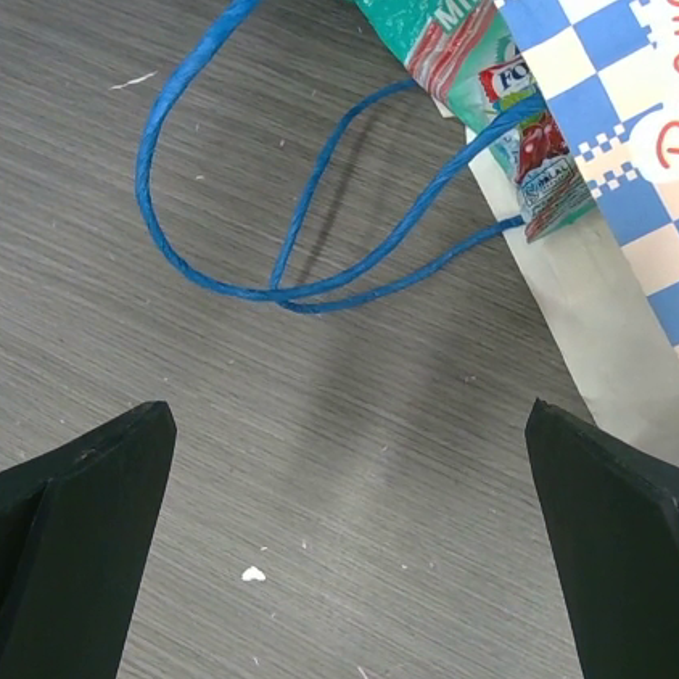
Input: In this picture, the larger green packet is left of the gripper or right? Tell me briefly.
Output: Right, I think.
Input: what depth is the larger green packet at
Round it. Tell me briefly.
Output: 25cm or so.
